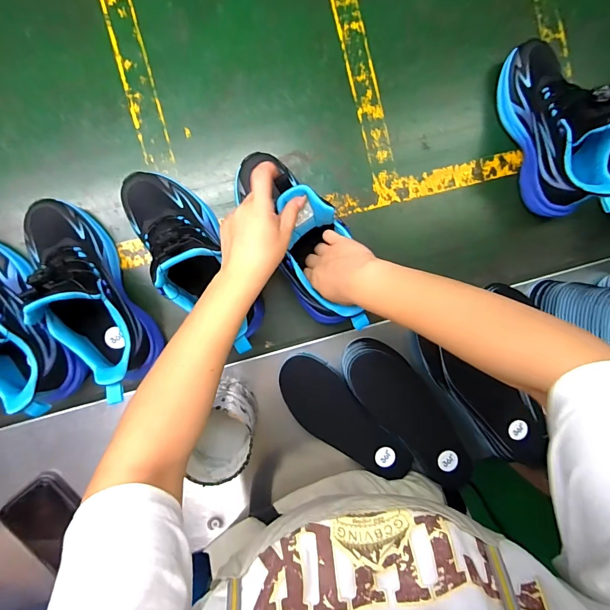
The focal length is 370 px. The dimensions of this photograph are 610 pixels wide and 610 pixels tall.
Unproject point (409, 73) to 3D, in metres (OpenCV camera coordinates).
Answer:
(0.148, -0.330, 0.525)

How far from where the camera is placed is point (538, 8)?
0.538m

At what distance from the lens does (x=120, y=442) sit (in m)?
0.278

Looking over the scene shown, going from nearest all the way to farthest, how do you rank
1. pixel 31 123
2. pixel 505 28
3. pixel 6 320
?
pixel 6 320 → pixel 31 123 → pixel 505 28

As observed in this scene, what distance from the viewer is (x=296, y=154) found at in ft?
1.680

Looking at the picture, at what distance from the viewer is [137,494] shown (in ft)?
0.851

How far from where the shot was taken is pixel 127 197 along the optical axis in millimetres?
444

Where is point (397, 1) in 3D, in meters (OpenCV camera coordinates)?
(0.131, -0.430, 0.522)

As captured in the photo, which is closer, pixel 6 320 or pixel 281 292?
pixel 6 320

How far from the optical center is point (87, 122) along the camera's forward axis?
476 millimetres

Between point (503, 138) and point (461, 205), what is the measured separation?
124 mm

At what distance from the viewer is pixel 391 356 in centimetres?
51.9

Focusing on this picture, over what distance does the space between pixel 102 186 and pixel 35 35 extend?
19.9 centimetres

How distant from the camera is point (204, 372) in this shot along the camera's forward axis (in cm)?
31.4

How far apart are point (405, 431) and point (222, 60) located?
0.555m

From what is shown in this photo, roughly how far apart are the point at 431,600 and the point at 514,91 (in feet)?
1.939

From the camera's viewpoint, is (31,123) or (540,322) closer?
(540,322)

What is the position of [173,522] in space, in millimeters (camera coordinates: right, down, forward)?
(-94, 156, 264)

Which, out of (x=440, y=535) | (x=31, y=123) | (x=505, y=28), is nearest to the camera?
(x=440, y=535)

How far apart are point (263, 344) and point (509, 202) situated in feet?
1.388

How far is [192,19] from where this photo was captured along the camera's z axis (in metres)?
0.486

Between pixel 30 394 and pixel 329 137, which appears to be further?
pixel 329 137

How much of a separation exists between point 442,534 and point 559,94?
0.524m
